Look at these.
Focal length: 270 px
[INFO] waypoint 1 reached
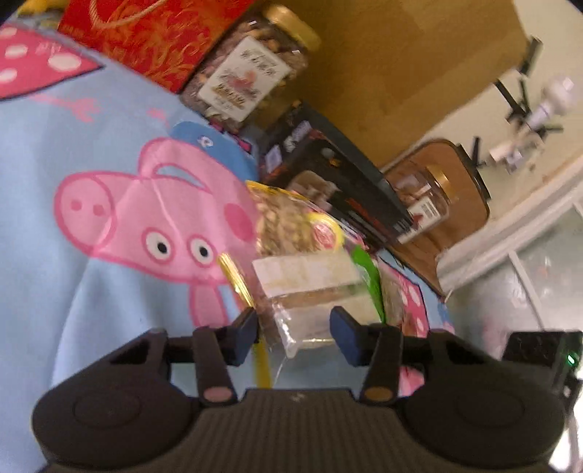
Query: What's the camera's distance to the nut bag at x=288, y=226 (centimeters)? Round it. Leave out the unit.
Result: 22
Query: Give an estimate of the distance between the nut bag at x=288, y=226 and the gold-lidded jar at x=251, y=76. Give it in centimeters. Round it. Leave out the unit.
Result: 17
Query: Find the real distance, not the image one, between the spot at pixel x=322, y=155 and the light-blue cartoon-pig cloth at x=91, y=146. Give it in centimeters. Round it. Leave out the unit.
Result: 20
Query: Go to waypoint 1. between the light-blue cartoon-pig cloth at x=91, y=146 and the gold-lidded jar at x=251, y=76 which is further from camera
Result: gold-lidded jar
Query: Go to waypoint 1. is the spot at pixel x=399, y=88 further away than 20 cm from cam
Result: Yes.
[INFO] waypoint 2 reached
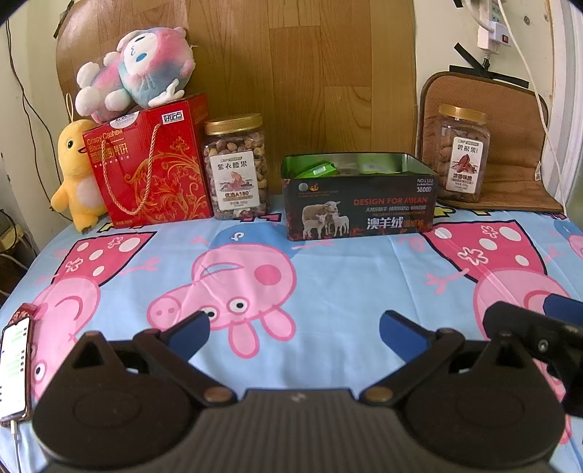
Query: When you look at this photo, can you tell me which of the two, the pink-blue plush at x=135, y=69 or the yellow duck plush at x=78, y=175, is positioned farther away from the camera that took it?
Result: yellow duck plush
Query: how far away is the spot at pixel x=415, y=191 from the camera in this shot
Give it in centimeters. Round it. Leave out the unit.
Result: 31
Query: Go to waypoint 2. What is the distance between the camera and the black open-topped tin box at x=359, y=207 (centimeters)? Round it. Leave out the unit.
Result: 32
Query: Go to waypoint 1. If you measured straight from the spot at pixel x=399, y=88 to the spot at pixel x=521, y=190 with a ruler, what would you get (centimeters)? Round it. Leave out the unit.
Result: 52
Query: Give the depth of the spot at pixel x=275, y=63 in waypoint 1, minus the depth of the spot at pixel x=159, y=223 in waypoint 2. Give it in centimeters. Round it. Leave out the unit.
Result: -19
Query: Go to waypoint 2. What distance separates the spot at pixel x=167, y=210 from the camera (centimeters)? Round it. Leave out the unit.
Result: 41
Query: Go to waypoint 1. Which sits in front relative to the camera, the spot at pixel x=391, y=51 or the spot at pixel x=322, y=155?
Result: spot at pixel x=322, y=155
